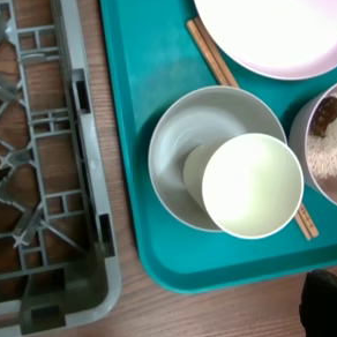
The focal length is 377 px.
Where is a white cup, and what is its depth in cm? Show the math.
Pixel: (251, 184)
Edge pixels: (232, 138), (258, 238)
Apparent size = √((258 − 232)² + (238 − 138)²) = 103 px
Actual size ≈ 7.6 cm
Depth = focal length × actual size ÷ apparent size = 377 × 7.6 ÷ 103 = 27.8 cm
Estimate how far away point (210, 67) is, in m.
0.350
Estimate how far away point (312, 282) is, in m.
0.092
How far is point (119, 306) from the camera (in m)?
0.351
